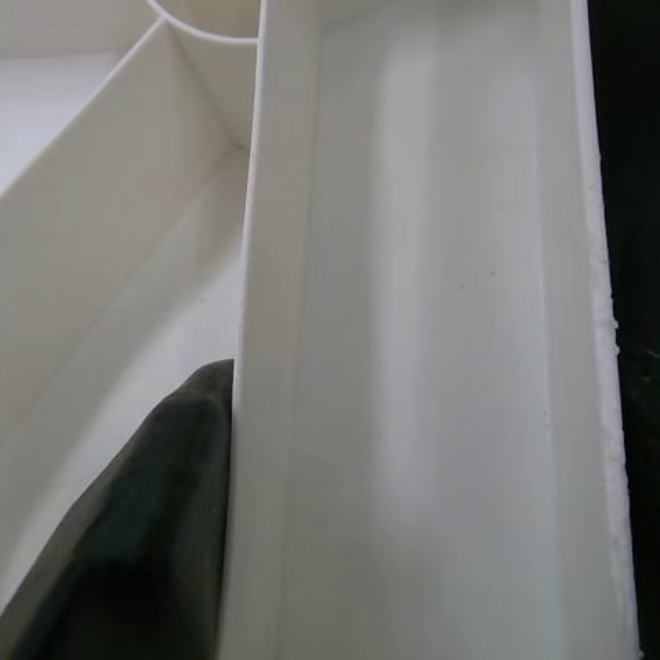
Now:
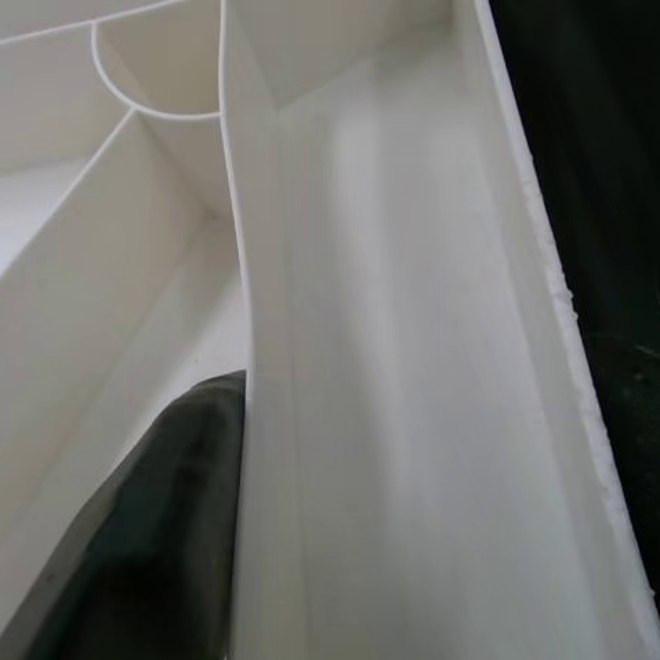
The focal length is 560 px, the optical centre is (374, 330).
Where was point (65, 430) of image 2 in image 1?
[366, 204]
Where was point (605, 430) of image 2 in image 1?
on the gripper
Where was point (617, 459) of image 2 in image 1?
on the gripper
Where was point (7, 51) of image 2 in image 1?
out of view
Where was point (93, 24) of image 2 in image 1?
out of view
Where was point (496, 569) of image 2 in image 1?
out of view
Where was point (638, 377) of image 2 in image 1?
on the gripper
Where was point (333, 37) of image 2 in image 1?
out of view
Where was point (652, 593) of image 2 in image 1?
on the gripper
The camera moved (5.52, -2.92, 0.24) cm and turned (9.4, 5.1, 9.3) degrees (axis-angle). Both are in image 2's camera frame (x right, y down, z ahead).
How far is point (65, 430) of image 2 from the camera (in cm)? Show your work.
Same point in image 1: (366, 204)
Lens distortion: small
With the camera's turn undone = (366, 204) rotated by (-9.4, -5.1, -9.3) degrees = (304, 304)
Parallax in x = 304 - 65 = 239 px
Pixels from centre = 304 - 374 = -70 px
Depth = (focal length × move right - pixels from centre × move ahead) / parallax = (560 × 5.52 - (-70) × 0.24) / 239 = (3091.2 - (-16.8)) / 239 = 3108 / 239 = 13.0 cm
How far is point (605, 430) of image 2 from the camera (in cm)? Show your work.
Same point in image 1: it moves with the camera, so can't triangulate
Estimated depth ≈ 6.9 cm
